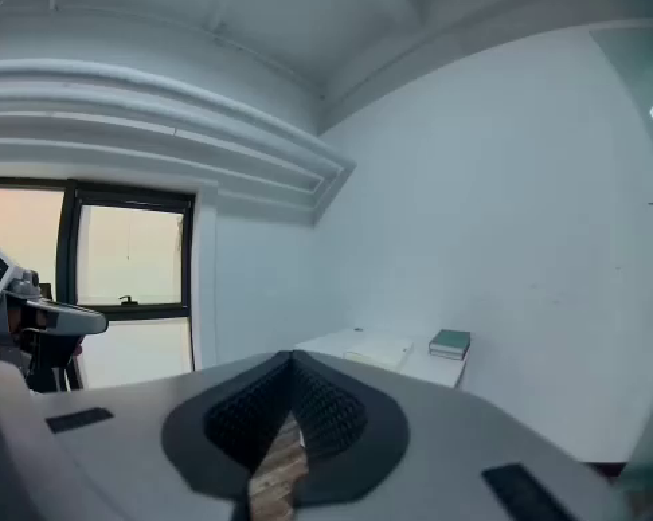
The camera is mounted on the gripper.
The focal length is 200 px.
The z-distance from the camera to point x=376, y=149 is 144 cm.
Of point x=274, y=98 and point x=413, y=167, the one nearer the lens is point x=413, y=167.
With point x=212, y=261 set to zero depth, point x=297, y=296 sits at 54 cm.
Point x=286, y=313 sits 167 cm from the camera.
The distance separating point x=297, y=296 and point x=274, y=98 is roughly 186 cm.
